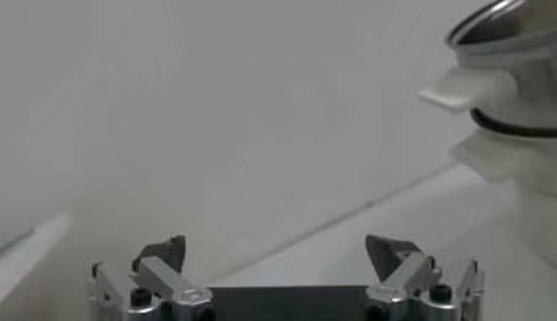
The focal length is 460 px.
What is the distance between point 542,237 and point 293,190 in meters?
0.358

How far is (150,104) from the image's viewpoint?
2.108ft

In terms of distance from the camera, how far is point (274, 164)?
0.677 m

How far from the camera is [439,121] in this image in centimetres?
67.6

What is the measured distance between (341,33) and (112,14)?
1.060ft

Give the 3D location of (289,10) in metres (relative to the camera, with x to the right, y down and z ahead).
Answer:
(0.014, -0.209, 0.627)

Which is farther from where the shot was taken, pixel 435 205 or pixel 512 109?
pixel 435 205

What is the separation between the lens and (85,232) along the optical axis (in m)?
0.683

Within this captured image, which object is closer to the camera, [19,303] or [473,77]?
[473,77]

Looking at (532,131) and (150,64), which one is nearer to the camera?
(532,131)

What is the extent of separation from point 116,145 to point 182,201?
129 millimetres

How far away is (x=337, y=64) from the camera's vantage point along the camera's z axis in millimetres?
649

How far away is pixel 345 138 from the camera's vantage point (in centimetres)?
67.4

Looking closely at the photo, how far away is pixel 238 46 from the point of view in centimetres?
63.3

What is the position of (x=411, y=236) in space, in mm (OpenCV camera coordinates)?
(160, 91, 563)

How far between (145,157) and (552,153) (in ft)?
1.689

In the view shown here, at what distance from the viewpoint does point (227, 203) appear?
0.687 m

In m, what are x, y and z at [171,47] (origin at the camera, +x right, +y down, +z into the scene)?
(-0.152, -0.159, 0.626)

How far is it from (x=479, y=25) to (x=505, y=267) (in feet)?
0.742

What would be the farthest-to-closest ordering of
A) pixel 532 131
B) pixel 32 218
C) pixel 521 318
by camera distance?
pixel 32 218 > pixel 521 318 > pixel 532 131

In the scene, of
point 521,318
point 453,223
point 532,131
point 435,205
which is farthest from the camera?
point 435,205

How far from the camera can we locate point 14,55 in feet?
2.017

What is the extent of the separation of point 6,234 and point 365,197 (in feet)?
1.813
